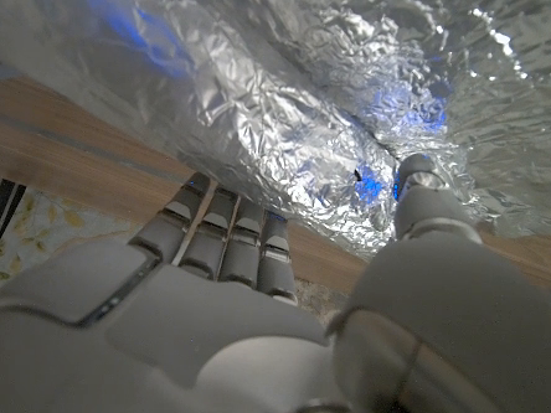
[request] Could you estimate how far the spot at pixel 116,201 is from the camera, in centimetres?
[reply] 40.0 cm
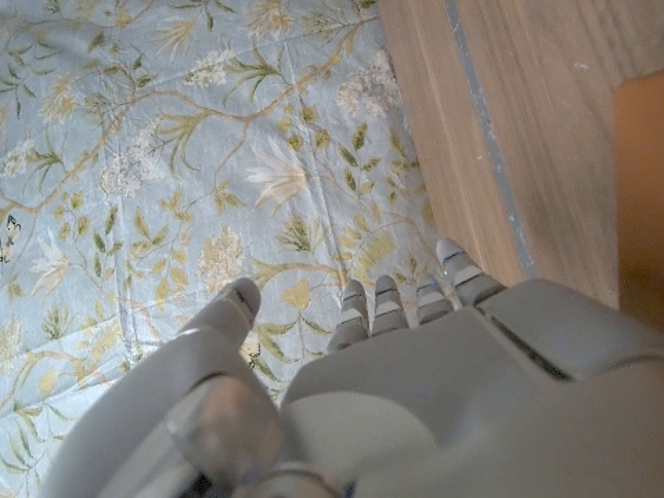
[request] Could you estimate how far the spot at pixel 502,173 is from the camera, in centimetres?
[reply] 23.7 cm
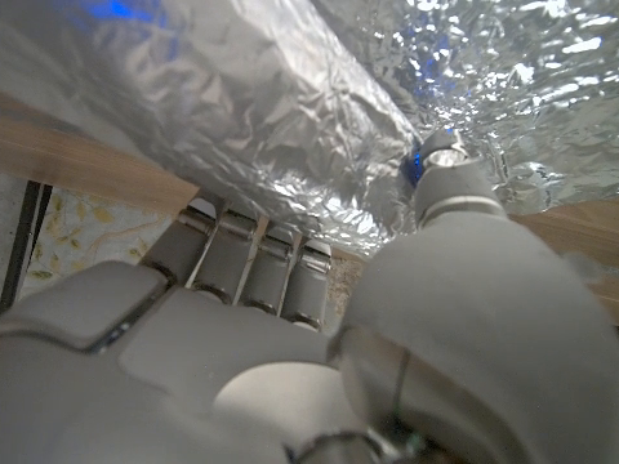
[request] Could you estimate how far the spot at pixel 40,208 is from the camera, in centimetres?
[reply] 45.8 cm
